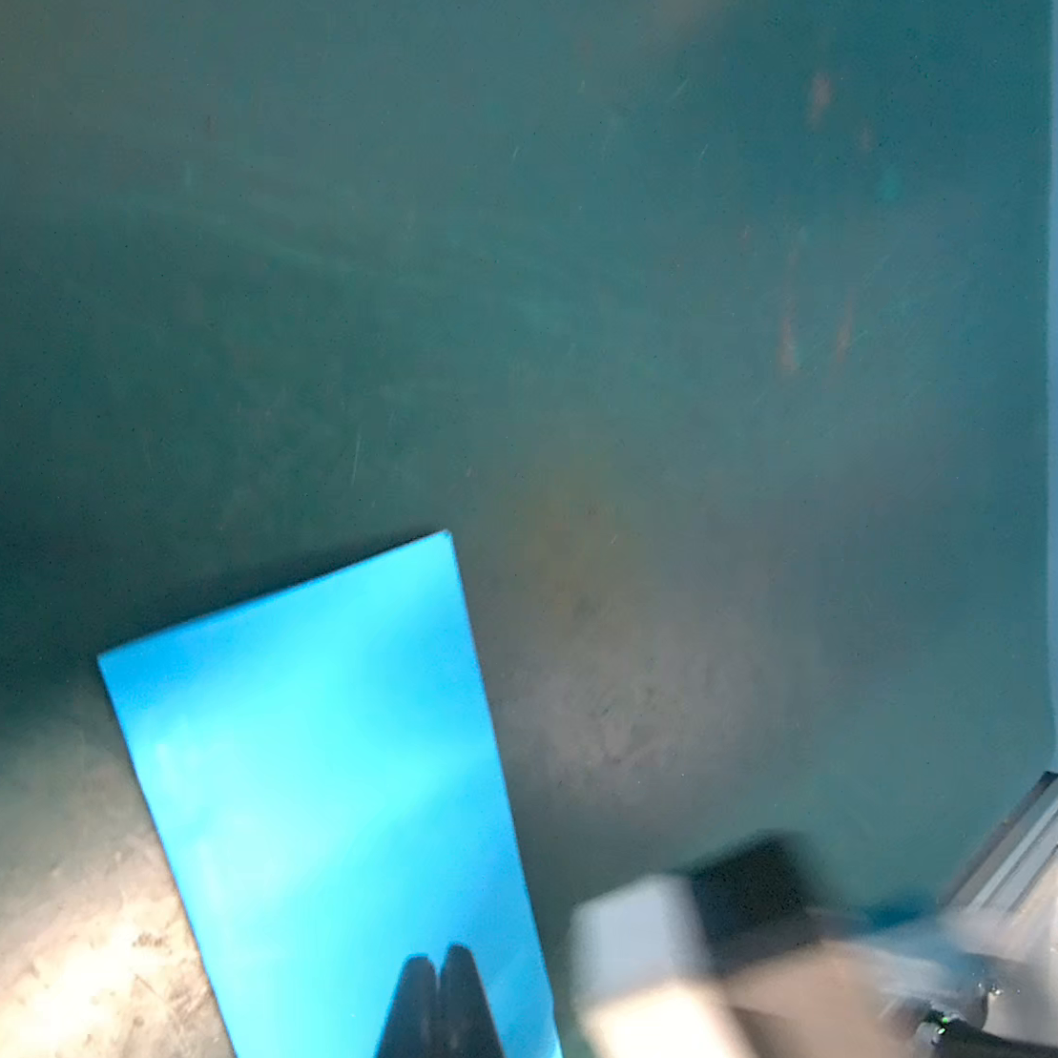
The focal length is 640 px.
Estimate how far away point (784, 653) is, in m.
0.29
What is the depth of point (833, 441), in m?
0.30
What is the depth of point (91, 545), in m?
0.14
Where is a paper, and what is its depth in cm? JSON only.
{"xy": [324, 774], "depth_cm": 17.1}
